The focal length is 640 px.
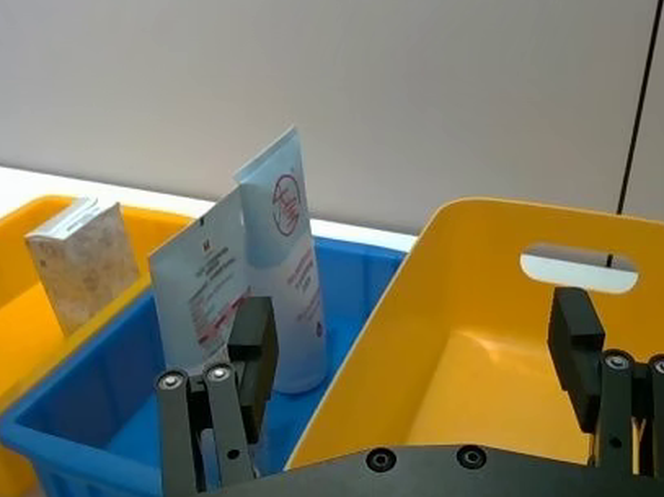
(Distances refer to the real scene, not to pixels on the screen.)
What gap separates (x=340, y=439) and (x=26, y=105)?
2.109 ft

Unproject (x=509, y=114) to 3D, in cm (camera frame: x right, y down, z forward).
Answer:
(15.3, -11.5, 54.1)

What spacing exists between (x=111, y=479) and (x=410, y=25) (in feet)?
1.326

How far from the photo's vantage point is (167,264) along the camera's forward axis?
1.030 ft

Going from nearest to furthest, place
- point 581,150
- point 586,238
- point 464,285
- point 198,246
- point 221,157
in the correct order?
point 198,246
point 586,238
point 464,285
point 581,150
point 221,157

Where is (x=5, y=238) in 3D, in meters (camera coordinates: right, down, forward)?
(-0.265, -0.008, 0.545)

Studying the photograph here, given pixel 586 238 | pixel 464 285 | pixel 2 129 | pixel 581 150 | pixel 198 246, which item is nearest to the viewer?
pixel 198 246

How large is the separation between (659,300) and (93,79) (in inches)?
23.32

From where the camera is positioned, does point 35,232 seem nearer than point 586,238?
No

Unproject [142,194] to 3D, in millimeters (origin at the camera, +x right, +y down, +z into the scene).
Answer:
(-213, -61, 746)

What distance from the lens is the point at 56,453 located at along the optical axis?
0.337m

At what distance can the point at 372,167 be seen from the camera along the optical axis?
2.045 feet

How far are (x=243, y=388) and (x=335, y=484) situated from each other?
44mm

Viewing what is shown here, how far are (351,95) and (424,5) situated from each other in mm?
109

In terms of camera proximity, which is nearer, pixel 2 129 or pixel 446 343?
pixel 446 343

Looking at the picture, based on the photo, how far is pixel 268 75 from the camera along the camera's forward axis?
0.612 meters

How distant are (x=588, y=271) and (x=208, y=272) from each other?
1.226 feet

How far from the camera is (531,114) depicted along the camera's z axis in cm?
53.3

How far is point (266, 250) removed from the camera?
1.254ft

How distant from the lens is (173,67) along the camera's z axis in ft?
2.125

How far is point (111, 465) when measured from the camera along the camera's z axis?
32.7 cm

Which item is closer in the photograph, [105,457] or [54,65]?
[105,457]

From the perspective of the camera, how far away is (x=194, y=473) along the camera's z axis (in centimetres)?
14.0
